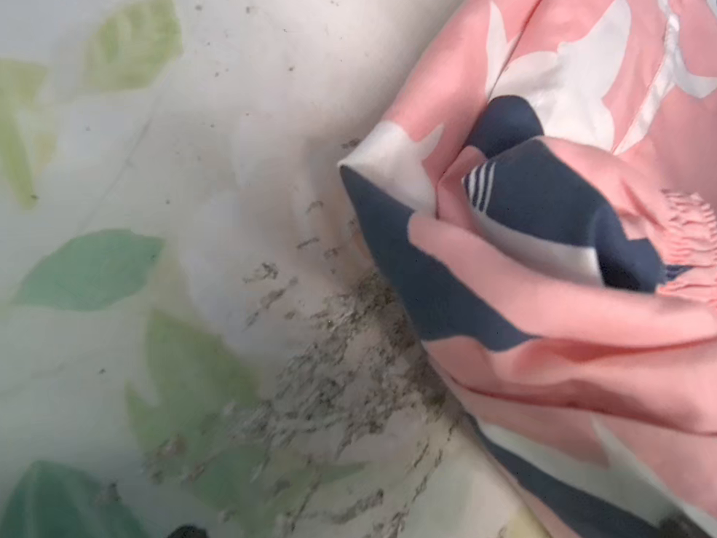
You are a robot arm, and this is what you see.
Q: is the camera less than 5.4 cm away from the surface at [439, 83]
Write 1 for yes and 0 for no.
A: 0
Q: Quick one: depth of the surface at [54, 24] in cm? Answer in a sentence.
A: It's roughly 12.1 cm from the lens.
Q: Work out how far the surface at [54, 255] is from the camera's viewpoint. (Unit: cm) Tell me briefly.
A: Roughly 11.4 cm.
Q: distance from camera to the surface at [268, 210] in cm? Answer in a sentence.
A: The camera is 13.3 cm from the surface at [268, 210].
Q: Depth to the surface at [413, 341], please. (Unit: cm) Tell me briefly.
A: Depth: 14.3 cm.
Q: Compute the depth of the surface at [715, 343] in camera coordinates. (Unit: cm) Answer in a sentence.
A: I'd say 8.4 cm.
Q: How far does the camera sit from the surface at [695, 426] in cm? Tell me briefly.
A: Roughly 8.2 cm.
